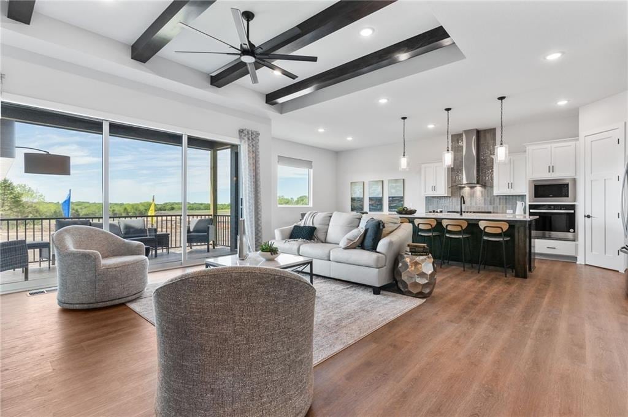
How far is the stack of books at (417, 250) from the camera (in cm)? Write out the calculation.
Opposite edges: (405, 251), (430, 252)
Physical span ≈ 29.8 cm
Apparent span = √((430 - 405)² + (252 - 251)²) = 25 px
Focal length ≈ 300 px
Distance from the camera = focal length · physical span / apparent span = 300 · 29.8 / 25 = 357.6 cm
